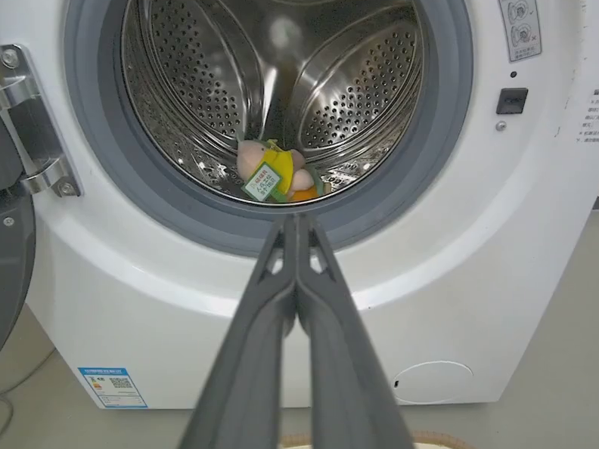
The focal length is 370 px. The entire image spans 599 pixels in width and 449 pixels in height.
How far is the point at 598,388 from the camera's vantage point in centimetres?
58.8

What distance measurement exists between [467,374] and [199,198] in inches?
16.83

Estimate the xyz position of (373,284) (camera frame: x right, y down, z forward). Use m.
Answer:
(0.085, 0.070, 0.430)

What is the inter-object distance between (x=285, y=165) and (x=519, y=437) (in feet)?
1.719

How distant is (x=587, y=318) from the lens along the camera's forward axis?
0.695 m

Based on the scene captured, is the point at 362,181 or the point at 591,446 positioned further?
the point at 591,446

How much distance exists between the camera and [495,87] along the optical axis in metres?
0.297

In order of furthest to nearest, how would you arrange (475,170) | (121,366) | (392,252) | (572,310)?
1. (572,310)
2. (121,366)
3. (392,252)
4. (475,170)

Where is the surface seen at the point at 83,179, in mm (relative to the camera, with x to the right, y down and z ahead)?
(-212, -44, 358)

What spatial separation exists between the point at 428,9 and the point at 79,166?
336 millimetres

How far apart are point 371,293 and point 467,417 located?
310 mm

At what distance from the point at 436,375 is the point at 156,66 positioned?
541mm

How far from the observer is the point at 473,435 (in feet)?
1.799

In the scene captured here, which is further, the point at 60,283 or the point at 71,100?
the point at 60,283

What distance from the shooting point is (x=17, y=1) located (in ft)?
0.867

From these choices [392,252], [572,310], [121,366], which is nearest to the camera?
[392,252]

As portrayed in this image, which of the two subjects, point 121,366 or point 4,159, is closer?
point 4,159

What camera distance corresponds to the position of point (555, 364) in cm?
62.6

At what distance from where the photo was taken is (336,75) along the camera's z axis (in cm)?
51.8

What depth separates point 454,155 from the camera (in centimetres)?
33.7

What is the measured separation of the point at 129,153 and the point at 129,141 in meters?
0.018

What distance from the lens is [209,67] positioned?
0.511m

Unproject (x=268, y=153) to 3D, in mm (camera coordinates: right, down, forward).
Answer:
(-47, -103, 531)
